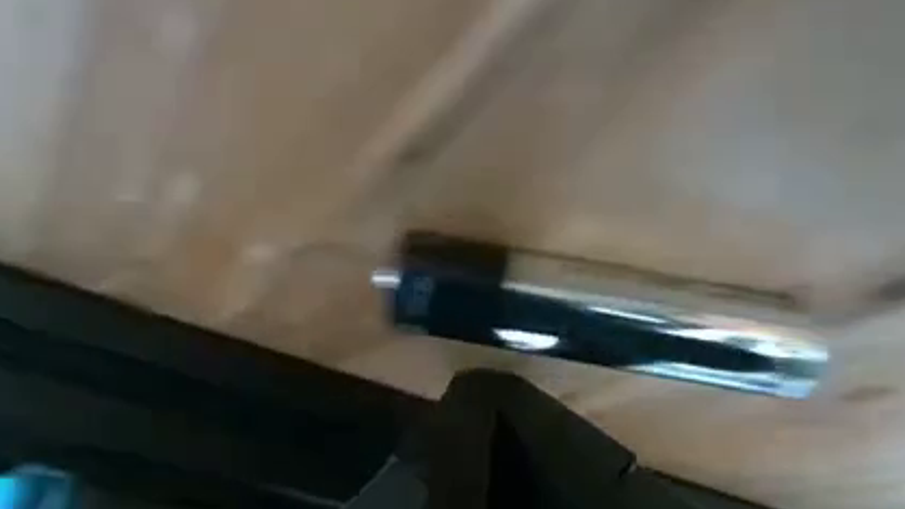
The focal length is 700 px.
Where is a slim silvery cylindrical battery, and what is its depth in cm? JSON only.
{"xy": [483, 293], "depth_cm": 7.5}
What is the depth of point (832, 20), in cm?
4.3
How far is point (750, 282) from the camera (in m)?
0.072
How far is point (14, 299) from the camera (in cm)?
10.0
